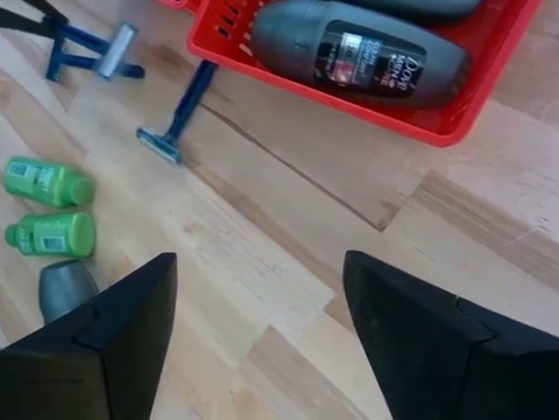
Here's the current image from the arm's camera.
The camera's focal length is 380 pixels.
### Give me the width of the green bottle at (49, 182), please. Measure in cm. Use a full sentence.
The breadth of the green bottle at (49, 182) is about 3.4 cm.

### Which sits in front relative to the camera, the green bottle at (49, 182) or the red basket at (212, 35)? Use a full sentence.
Between the green bottle at (49, 182) and the red basket at (212, 35), the one closer to the camera is the red basket.

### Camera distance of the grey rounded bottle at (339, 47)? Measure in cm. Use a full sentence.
The grey rounded bottle at (339, 47) appears at a camera distance of 18.8 cm.

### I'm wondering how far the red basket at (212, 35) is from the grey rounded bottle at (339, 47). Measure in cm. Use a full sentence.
The Euclidean distance from the grey rounded bottle at (339, 47) to the red basket at (212, 35) measures 7.6 cm.

